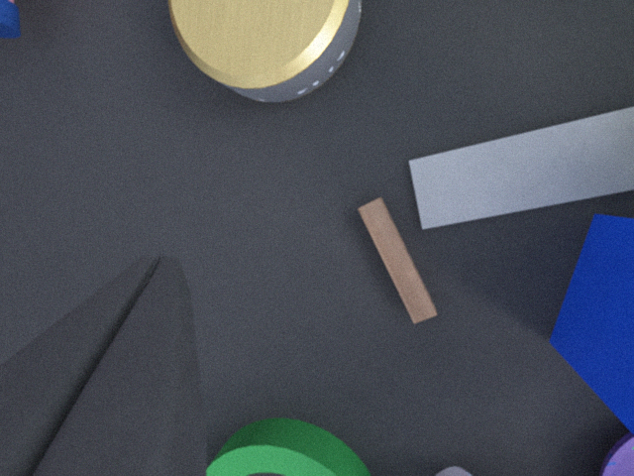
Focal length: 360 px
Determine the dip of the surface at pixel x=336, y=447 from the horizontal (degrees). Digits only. 90
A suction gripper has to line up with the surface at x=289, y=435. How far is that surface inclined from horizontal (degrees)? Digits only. 90
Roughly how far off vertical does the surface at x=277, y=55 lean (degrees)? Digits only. 90
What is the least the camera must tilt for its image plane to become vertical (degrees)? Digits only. 74
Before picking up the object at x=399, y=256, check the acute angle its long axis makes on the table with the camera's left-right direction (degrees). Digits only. 63
